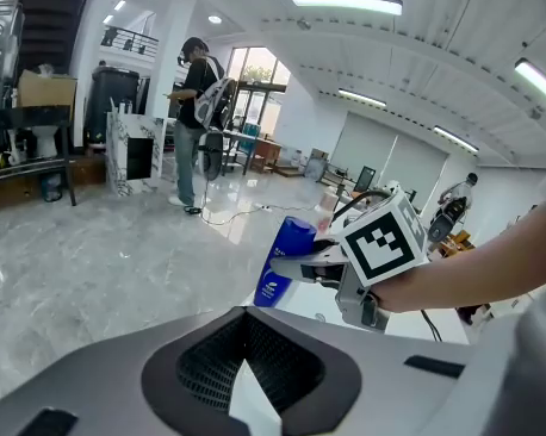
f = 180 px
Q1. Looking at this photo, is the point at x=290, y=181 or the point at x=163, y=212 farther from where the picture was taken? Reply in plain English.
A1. The point at x=290, y=181, by depth.

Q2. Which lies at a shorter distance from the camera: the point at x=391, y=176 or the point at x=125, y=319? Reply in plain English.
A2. Looks like the point at x=125, y=319.

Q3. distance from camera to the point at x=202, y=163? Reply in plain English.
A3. I'd estimate 1.46 m.

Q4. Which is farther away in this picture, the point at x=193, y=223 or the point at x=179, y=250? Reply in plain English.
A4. The point at x=193, y=223 is more distant.

